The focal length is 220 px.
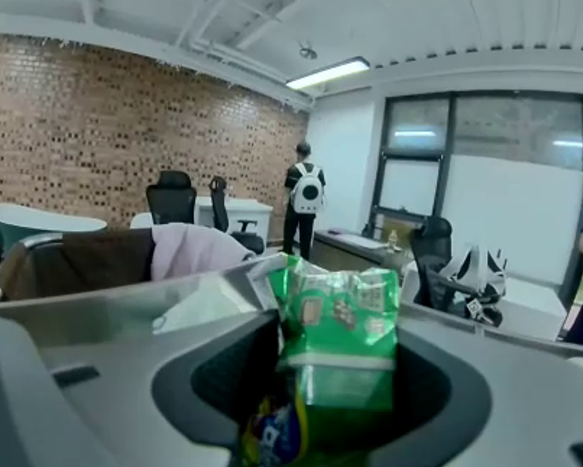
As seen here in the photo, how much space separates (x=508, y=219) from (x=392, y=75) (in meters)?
2.296

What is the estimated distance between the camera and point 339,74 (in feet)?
6.678

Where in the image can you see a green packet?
(336, 331)

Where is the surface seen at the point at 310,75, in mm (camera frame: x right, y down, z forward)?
(186, -1897, 2238)

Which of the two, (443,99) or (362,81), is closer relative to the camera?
(443,99)

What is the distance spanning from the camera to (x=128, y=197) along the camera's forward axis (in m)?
2.619

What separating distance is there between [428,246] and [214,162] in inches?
117.76

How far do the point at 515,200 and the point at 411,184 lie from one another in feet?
4.300

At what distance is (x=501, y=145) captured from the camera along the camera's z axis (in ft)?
5.554

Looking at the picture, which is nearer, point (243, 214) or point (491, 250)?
point (491, 250)

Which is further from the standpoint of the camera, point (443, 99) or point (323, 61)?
point (323, 61)

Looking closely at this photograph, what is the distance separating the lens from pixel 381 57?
208.9 cm

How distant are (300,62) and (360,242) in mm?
2694

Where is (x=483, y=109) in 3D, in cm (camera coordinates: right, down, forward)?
(227.6, -144.0, 175.7)

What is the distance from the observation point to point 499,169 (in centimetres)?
175.3

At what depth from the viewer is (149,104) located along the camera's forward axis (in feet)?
7.689

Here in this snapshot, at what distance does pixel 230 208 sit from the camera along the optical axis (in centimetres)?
314.2

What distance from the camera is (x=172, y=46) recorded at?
2082mm
